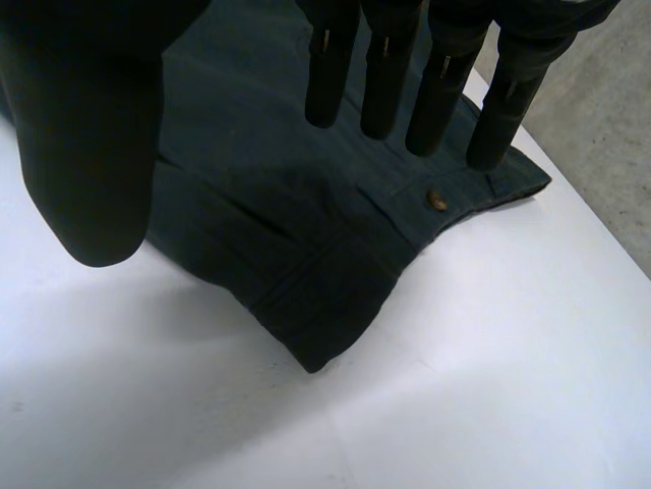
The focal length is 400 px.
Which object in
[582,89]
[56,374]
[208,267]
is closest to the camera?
[56,374]

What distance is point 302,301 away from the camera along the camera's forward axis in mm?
194

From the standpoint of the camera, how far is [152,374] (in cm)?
14.7

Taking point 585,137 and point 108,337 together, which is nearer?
point 108,337

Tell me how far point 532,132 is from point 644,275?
0.819ft

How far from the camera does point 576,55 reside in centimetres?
55.2

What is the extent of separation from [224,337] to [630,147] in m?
0.584

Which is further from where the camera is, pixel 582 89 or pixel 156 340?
pixel 582 89

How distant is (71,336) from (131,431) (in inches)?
1.57

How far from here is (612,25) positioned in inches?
20.39

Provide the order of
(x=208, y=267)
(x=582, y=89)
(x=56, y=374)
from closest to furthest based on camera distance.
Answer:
(x=56, y=374)
(x=208, y=267)
(x=582, y=89)

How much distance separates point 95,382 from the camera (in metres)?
0.138

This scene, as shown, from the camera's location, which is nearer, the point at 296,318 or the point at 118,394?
the point at 118,394

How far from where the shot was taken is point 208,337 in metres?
0.163

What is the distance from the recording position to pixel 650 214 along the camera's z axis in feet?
1.654

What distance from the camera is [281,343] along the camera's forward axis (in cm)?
17.8

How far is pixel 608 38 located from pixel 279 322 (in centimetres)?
60.4

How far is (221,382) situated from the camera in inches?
6.15

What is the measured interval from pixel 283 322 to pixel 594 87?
1.904 feet

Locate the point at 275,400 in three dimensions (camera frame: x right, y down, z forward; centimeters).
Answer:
(-1.9, 6.5, 16.3)

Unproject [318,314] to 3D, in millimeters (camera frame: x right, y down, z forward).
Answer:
(-1, 35, 195)

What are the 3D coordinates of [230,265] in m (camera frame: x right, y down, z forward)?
(-0.042, 0.011, 0.186)

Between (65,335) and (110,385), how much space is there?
24 mm
